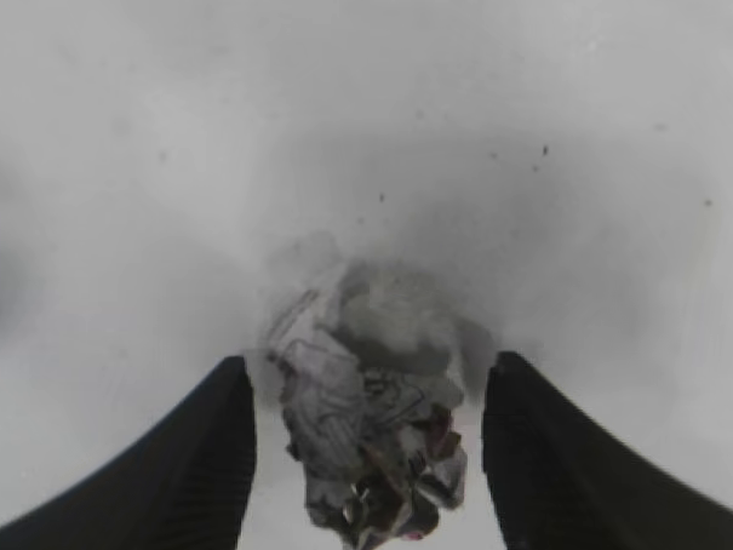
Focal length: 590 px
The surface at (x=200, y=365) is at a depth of 4.9in.
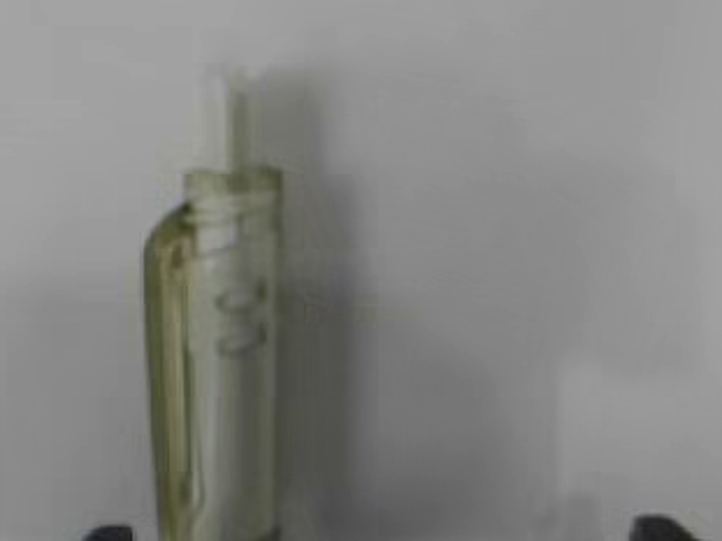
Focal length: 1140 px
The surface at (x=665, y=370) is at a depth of 5.3in.
